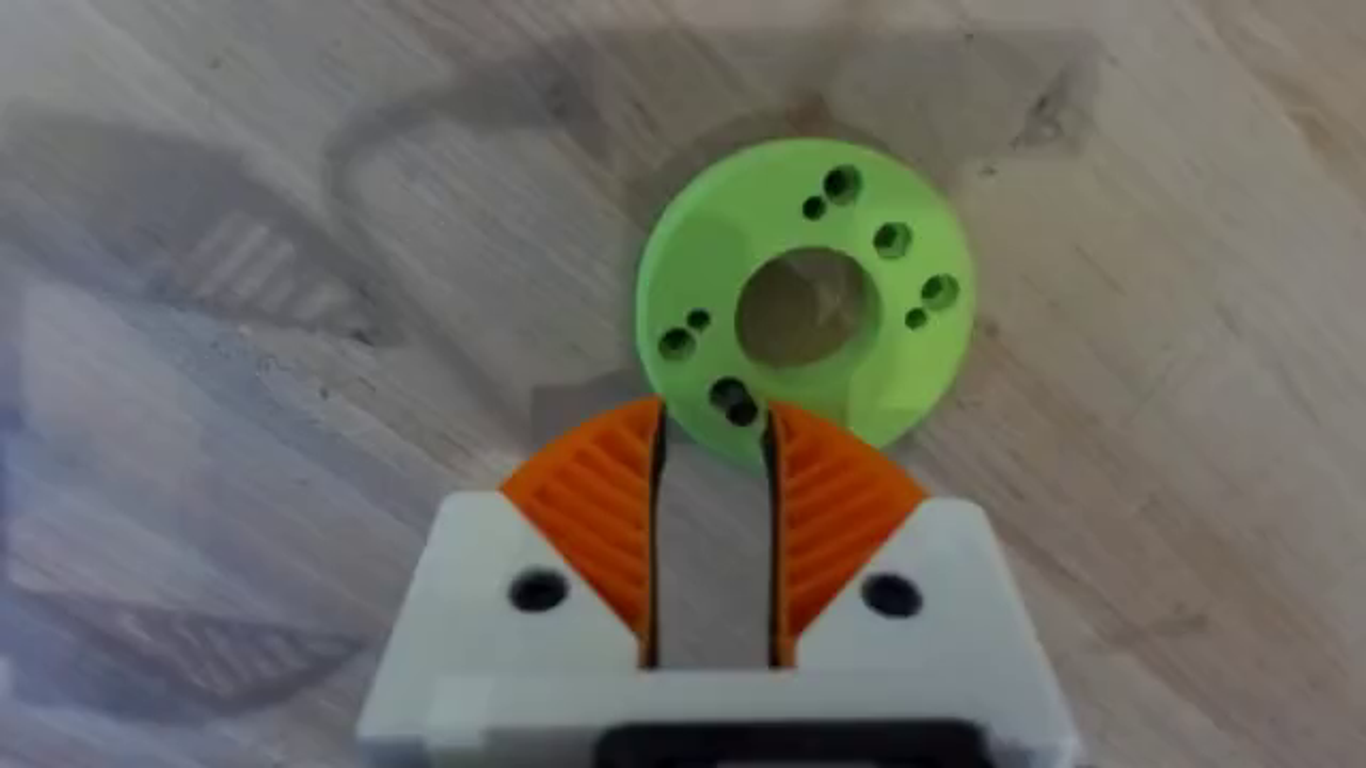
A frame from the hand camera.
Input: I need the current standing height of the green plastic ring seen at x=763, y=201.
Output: 0.8 in
